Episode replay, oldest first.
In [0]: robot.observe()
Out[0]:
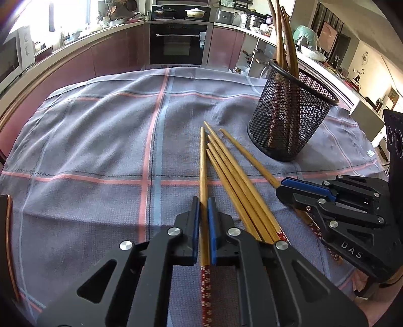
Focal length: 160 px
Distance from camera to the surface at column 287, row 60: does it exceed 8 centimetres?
yes
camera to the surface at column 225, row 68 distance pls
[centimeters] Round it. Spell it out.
two hundred centimetres
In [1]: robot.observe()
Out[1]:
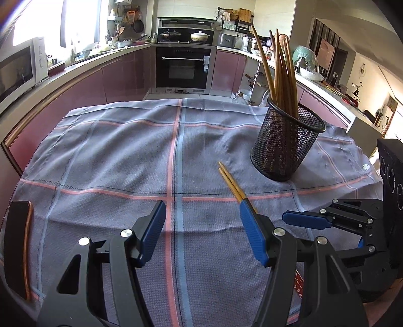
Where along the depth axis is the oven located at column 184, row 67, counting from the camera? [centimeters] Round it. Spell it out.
one hundred eighty-nine centimetres
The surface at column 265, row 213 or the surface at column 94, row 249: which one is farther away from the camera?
the surface at column 265, row 213
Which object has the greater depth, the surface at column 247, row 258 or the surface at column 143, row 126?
the surface at column 143, row 126
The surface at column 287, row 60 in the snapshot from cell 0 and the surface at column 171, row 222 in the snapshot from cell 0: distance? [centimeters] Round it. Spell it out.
twenty-two centimetres
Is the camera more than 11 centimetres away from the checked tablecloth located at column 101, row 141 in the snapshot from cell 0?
yes
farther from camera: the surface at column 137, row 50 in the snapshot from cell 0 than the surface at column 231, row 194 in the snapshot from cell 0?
yes
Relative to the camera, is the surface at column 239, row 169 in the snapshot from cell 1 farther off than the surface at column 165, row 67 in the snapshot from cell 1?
no
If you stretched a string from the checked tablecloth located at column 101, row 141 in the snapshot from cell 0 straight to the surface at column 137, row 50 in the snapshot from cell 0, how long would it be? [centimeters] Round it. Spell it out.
one hundred ninety-five centimetres
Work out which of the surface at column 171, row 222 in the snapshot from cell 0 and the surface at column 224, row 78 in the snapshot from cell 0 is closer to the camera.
the surface at column 171, row 222 in the snapshot from cell 0
